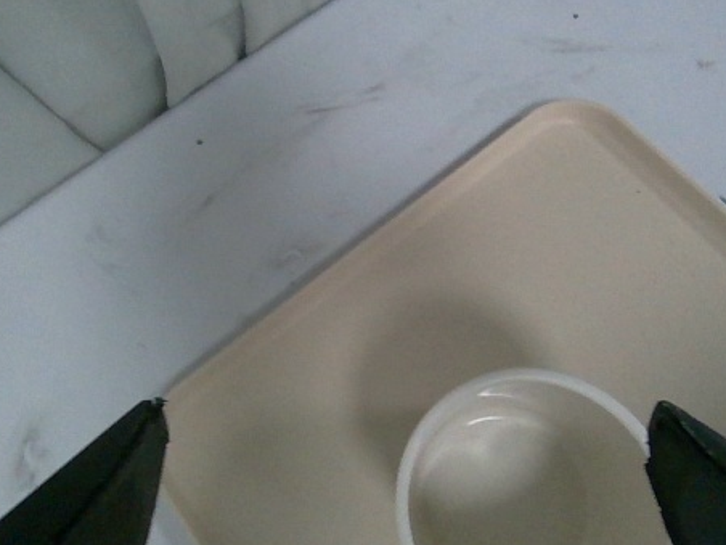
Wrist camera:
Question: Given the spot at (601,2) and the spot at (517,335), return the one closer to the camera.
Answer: spot at (517,335)

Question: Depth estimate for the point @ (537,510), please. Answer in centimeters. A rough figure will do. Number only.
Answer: 28

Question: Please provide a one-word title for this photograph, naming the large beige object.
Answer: Tray

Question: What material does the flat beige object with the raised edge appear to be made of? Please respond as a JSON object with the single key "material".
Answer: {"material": "plastic"}

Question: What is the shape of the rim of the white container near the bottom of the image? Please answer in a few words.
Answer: Round, like a circle

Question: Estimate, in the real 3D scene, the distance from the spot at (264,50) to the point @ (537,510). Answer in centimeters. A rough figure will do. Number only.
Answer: 30

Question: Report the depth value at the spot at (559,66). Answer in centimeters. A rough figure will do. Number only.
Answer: 37

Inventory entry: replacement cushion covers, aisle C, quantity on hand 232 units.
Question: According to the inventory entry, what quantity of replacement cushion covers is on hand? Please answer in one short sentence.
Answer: The quantity on hand is 232 units.

